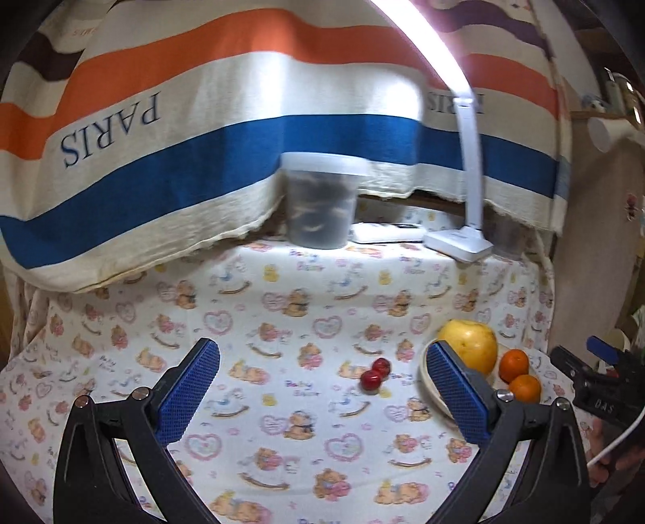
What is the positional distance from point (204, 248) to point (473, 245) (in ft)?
1.143

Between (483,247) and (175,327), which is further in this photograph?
(483,247)

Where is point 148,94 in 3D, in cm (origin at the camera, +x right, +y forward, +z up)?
(-17.2, 15.3, 17.4)

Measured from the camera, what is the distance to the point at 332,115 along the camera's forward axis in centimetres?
28.9

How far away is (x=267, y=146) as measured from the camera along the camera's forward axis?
0.228 metres

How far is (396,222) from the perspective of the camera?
0.392m

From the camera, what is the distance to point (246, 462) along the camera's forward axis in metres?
0.160

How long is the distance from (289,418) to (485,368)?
23.1 cm

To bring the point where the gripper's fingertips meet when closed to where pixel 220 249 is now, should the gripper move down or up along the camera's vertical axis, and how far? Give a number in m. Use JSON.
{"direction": "up", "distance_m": 0.055}

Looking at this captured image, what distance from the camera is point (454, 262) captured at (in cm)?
30.5

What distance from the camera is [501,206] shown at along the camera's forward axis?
298 mm

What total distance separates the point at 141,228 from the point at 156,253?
0.030m

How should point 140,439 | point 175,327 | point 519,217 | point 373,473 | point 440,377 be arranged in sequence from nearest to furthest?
point 140,439, point 440,377, point 373,473, point 175,327, point 519,217

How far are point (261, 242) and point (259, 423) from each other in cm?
20.0

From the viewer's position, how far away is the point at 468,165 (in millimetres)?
288

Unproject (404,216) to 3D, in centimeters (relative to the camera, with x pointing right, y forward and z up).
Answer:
(13.9, 39.2, 8.7)

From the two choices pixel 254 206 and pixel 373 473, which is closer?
pixel 373 473

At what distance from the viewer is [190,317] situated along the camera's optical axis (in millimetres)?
263

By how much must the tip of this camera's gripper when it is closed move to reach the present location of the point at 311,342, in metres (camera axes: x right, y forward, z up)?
(-0.012, 0.166, -0.056)

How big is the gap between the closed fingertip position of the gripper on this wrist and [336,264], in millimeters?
150

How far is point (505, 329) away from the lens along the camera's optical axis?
0.332 metres

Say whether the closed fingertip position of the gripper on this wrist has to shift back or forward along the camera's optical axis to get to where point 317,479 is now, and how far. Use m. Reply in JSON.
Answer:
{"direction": "forward", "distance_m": 0.023}

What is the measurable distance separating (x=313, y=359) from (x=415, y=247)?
204 mm

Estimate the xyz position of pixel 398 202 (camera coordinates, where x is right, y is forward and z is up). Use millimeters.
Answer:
(131, 394, 111)

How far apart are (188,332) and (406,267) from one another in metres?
0.281

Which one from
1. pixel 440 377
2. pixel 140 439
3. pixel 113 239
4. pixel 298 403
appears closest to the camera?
pixel 140 439

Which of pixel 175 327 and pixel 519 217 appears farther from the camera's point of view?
pixel 519 217
